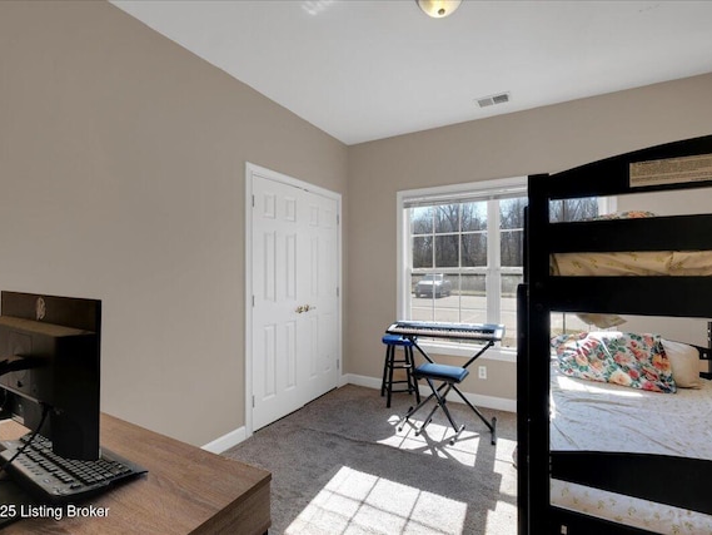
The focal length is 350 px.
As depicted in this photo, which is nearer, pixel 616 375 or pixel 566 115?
pixel 616 375

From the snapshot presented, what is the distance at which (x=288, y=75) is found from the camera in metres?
2.78

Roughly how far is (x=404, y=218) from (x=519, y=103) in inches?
61.5

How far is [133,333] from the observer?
2152mm

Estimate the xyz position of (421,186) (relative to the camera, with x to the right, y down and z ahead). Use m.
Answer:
(0.72, -0.90, 3.80)

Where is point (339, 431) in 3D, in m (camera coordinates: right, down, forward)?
(-0.13, 1.39, 2.96)

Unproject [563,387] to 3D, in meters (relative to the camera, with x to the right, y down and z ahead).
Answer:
(1.40, 0.81, 2.28)

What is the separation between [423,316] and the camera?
3.82 metres

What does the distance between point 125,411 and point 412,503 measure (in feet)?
5.79

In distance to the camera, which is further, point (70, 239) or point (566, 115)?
point (566, 115)

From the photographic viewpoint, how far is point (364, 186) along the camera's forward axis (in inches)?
164

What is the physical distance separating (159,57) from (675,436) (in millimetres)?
3571

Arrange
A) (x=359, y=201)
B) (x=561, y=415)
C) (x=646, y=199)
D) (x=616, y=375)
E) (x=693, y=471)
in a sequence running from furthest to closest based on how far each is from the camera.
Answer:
(x=359, y=201), (x=646, y=199), (x=616, y=375), (x=561, y=415), (x=693, y=471)

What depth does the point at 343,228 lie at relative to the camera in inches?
165

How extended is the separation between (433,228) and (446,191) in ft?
1.39

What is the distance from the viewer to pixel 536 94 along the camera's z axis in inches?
117

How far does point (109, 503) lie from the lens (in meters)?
0.87

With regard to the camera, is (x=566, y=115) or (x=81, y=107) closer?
(x=81, y=107)

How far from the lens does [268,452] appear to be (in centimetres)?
263

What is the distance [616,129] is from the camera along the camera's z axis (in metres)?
2.90

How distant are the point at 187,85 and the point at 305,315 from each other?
219 cm

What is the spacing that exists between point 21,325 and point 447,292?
131 inches

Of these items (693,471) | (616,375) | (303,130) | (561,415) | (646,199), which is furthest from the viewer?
(303,130)
